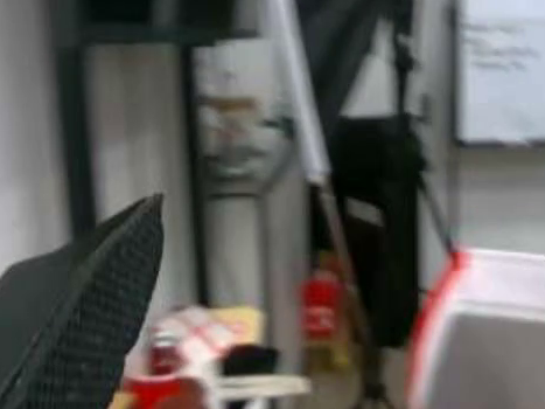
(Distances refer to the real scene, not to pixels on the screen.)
The spot at (76, 356) and the spot at (139, 226) sit about 1.1 inches from each other.
The segment joining the spot at (488, 182) and the spot at (441, 87) has a length of 17.1 inches.
The estimated distance from the spot at (47, 136) to the spot at (22, 134) is 3.5 inches.
The spot at (76, 356) lies at roughly 3.6 inches from the camera.
